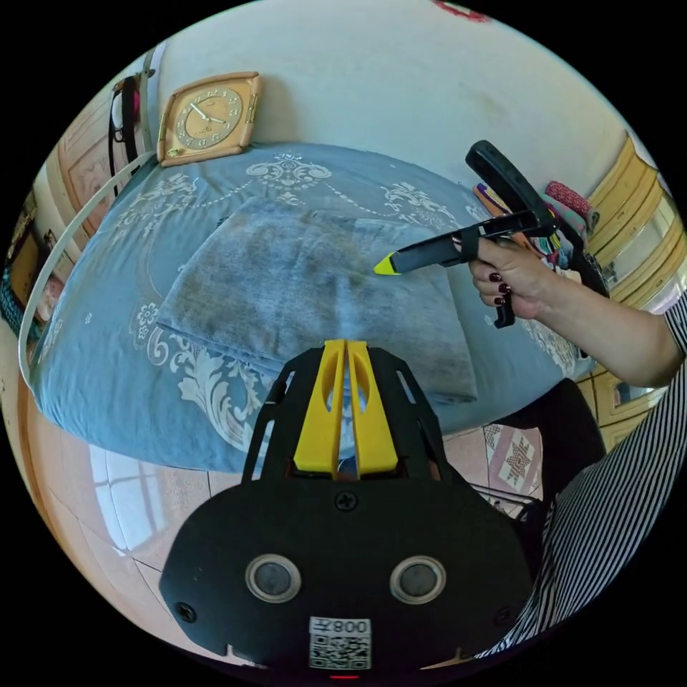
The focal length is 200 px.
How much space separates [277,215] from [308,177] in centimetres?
37.3

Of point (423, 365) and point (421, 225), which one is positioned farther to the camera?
point (421, 225)

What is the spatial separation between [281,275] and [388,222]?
0.321 m

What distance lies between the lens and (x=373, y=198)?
0.539 meters

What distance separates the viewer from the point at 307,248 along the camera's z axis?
31.3 centimetres

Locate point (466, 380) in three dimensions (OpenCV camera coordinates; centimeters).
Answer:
(19.0, 4.7, 28.2)

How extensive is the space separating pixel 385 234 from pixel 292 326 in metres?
0.331

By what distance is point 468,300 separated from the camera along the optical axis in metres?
0.440

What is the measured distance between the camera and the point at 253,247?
0.282 metres

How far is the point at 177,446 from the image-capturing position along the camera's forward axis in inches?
8.42

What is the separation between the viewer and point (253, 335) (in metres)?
0.243

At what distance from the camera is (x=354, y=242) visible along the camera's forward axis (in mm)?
378

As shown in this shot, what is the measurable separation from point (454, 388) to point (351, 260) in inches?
10.68

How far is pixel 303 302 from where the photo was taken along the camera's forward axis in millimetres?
275

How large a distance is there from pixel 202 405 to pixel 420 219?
754 mm

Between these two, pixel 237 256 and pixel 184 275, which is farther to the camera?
pixel 237 256

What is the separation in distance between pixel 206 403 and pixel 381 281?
34.1 centimetres

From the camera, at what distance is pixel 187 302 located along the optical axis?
21.9cm

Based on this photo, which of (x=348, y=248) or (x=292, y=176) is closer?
(x=348, y=248)

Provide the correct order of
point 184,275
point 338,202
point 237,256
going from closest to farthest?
point 184,275 → point 237,256 → point 338,202

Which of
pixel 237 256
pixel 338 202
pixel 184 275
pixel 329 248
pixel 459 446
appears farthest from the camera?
pixel 459 446

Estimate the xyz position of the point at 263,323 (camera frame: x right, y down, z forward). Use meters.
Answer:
(-0.110, -0.037, 0.252)

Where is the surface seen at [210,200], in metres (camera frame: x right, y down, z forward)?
(-0.400, -0.440, 0.402)
